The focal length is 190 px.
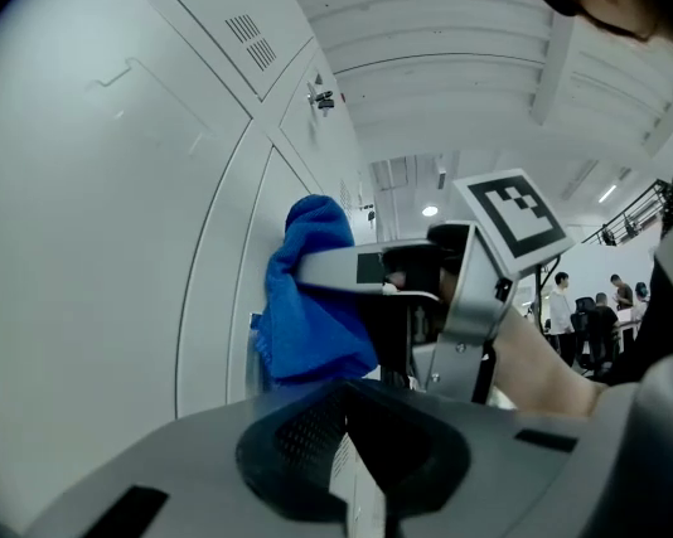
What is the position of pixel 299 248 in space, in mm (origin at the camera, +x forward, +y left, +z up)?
(143, 28, 15)

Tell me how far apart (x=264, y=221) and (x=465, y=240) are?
0.144 metres

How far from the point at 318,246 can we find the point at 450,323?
0.353 ft

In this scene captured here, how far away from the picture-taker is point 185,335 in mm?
75

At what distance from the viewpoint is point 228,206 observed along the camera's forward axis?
11.0cm

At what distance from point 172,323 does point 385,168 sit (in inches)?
191.95

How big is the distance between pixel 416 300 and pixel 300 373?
9.3 cm

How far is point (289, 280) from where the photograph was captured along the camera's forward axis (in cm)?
14.2

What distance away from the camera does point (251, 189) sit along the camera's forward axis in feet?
0.429

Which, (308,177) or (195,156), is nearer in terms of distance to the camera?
(195,156)

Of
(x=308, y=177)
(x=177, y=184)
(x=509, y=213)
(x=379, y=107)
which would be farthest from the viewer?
(x=379, y=107)

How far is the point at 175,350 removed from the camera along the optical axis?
6.9cm

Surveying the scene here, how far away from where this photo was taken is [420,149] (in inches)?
54.84

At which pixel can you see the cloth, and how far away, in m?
[308, 299], 0.143 m

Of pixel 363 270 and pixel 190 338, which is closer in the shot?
pixel 190 338

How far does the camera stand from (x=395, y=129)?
139.5cm

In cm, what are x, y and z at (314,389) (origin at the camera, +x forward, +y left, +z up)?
(6.7, 0.9, -4.8)

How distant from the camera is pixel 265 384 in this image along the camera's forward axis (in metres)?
0.118
